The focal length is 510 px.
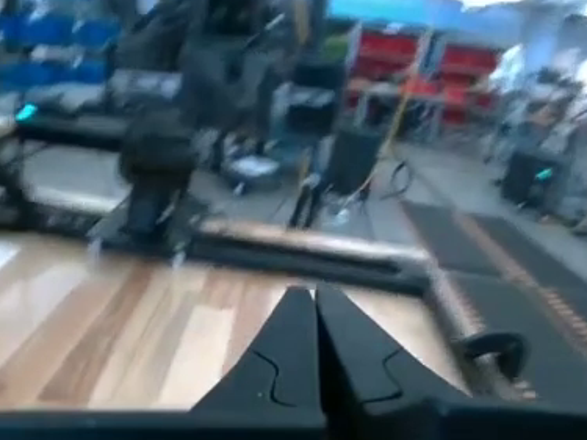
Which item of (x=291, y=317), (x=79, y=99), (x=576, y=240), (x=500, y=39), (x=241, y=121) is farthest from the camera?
(x=500, y=39)

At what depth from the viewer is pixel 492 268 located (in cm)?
311.4

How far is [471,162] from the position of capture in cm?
473.7

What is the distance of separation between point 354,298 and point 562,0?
15.283 ft

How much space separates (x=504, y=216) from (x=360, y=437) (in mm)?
4541

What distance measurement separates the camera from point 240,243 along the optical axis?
0.691 metres

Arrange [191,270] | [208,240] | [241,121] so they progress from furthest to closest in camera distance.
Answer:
[208,240], [191,270], [241,121]

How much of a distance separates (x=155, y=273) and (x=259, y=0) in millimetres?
341

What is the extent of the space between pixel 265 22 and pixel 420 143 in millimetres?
4518

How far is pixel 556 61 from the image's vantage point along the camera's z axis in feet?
14.487

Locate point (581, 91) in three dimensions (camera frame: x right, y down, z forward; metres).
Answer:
(2.362, -1.058, 4.348)

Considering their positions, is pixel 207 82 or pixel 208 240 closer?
pixel 207 82

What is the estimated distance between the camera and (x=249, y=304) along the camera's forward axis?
0.568m

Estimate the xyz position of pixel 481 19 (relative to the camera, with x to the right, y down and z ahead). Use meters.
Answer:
(1.568, -1.686, 4.390)

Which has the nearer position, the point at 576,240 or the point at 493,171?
the point at 576,240

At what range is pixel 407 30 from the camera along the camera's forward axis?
4.404 metres

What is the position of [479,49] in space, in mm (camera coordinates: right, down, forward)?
(1581, -1459, 4463)

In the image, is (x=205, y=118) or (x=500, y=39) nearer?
(x=205, y=118)

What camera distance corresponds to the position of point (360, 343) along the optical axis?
0.254 ft

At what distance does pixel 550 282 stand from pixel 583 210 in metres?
1.539

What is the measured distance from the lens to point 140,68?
14.64 inches

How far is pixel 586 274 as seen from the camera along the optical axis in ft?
10.820

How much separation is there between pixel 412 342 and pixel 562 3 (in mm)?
4708
